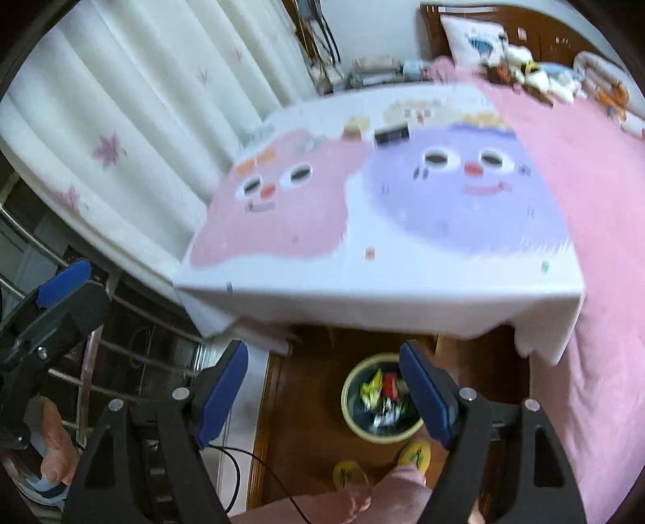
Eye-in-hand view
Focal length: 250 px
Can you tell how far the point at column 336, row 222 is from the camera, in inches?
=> 13.6 inches
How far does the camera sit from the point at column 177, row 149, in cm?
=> 40.9 centimetres
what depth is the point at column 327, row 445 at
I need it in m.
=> 0.760 metres
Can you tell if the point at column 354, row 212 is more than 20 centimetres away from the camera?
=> Yes
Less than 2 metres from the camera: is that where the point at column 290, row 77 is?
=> Yes
